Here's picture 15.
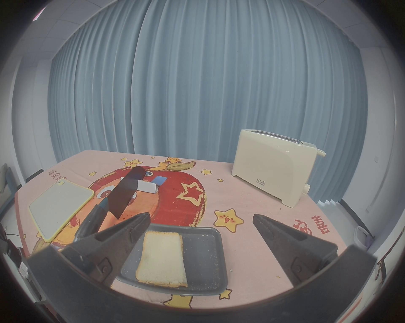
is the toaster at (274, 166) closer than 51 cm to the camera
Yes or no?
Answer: Yes.
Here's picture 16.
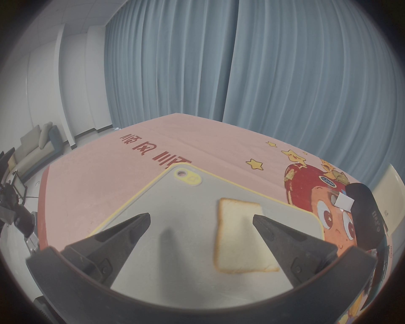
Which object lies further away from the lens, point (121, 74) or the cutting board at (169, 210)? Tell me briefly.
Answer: I think point (121, 74).
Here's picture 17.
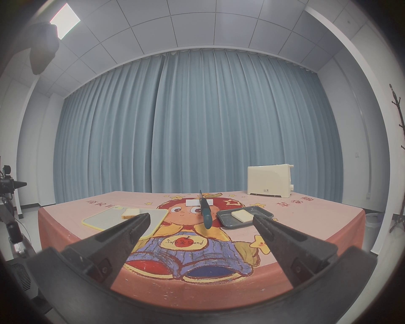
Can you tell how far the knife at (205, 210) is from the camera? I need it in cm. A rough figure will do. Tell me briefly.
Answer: Approximately 25 cm.
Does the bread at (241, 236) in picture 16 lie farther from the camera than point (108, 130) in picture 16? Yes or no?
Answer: No.
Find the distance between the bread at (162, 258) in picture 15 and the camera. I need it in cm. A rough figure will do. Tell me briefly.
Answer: Around 11 cm.
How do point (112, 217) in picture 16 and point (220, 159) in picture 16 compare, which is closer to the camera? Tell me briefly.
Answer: It looks like point (112, 217) in picture 16 is nearer.
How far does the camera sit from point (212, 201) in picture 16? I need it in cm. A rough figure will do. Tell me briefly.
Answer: 13 cm, roughly.
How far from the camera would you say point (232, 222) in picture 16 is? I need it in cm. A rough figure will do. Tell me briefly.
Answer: Estimated at 11 cm.
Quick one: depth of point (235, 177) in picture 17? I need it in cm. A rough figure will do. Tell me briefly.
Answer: I'd say 116 cm.
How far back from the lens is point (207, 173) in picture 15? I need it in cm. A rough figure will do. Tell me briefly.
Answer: Depth: 37 cm.
